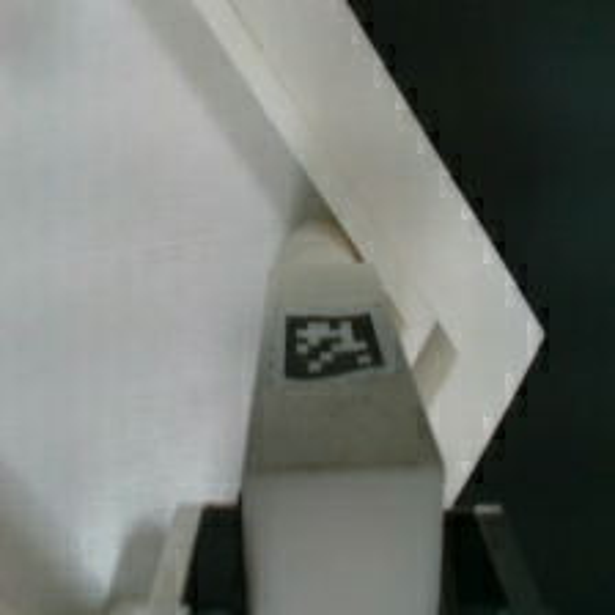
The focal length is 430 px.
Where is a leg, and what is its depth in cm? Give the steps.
Location: (344, 440)
Endpoints: (251, 417), (426, 417)
Apparent span = 426 - 251 = 175 px
Actual span: about 2.7 cm
Distance = focal length * actual span / apparent span = 430 * 2.7 / 175 = 6.6 cm
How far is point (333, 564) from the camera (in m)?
0.062
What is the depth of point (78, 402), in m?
0.158
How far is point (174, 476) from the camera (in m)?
0.164
